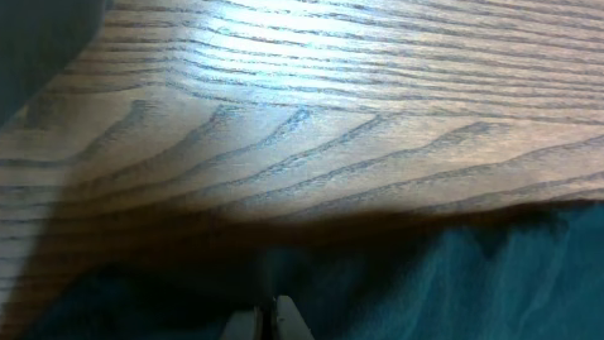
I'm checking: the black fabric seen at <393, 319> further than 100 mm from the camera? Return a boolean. True
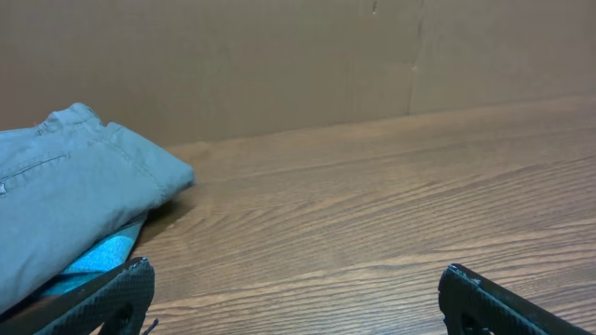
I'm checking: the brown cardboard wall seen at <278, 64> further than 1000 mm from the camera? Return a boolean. False
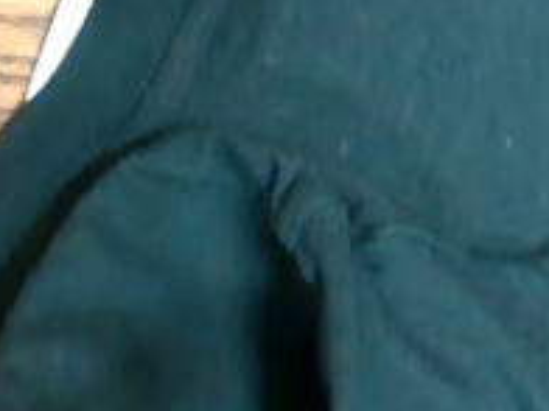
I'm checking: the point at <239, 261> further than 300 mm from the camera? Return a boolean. False
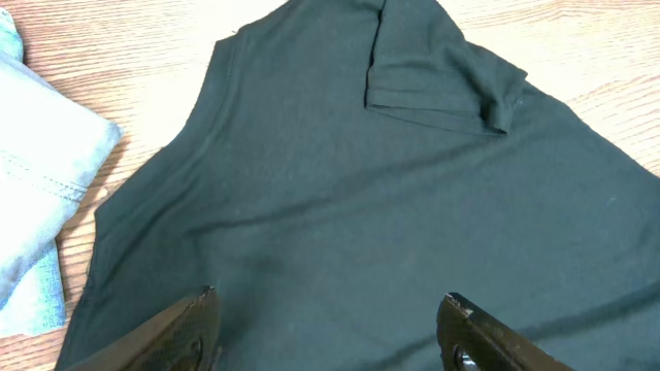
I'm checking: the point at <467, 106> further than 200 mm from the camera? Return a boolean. True
